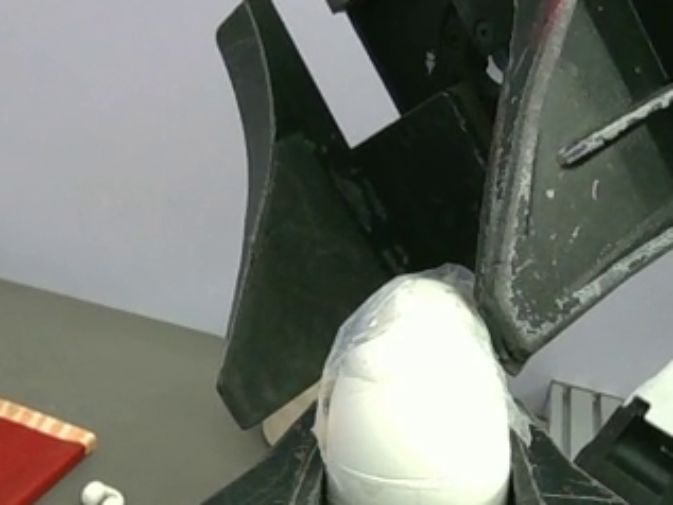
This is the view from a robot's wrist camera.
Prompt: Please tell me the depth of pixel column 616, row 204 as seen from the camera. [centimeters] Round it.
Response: 15 cm

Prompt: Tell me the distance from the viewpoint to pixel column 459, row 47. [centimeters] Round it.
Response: 23 cm

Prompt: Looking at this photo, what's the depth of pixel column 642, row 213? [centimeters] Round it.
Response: 15 cm

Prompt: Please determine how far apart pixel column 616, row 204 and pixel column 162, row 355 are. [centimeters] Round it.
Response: 64 cm

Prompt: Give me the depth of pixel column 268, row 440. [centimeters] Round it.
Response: 64 cm

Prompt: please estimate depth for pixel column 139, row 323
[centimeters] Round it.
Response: 79 cm

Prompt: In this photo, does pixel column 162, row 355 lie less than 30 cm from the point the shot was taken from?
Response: no

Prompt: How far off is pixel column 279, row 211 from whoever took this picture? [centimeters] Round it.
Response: 22 cm

